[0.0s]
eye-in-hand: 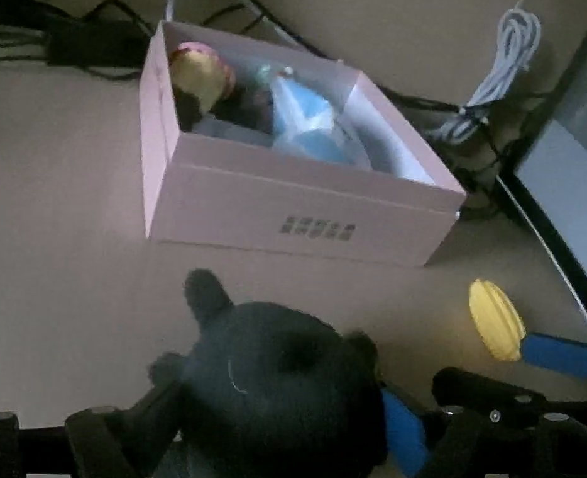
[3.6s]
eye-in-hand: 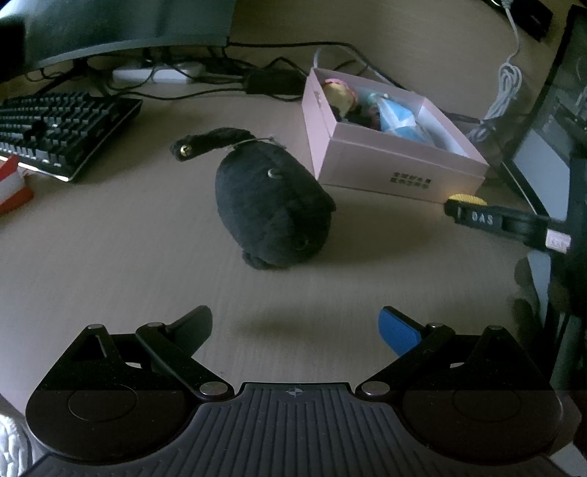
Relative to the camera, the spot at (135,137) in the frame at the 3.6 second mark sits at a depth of 273 mm.
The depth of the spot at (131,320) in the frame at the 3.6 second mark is 152 mm.
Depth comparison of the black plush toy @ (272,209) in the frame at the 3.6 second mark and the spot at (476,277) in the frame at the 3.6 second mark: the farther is the spot at (476,277) in the frame at the 3.6 second mark.
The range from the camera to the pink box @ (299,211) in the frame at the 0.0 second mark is 269 mm.
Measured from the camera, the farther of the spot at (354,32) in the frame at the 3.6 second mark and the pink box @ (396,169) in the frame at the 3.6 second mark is the spot at (354,32) in the frame at the 3.6 second mark.
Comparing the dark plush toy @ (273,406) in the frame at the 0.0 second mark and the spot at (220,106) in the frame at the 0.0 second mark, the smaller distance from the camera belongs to the dark plush toy @ (273,406) in the frame at the 0.0 second mark.
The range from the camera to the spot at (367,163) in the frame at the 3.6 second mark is 249 mm.
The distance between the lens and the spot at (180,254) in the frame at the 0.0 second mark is 257 mm.
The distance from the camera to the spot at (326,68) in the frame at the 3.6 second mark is 418 mm.
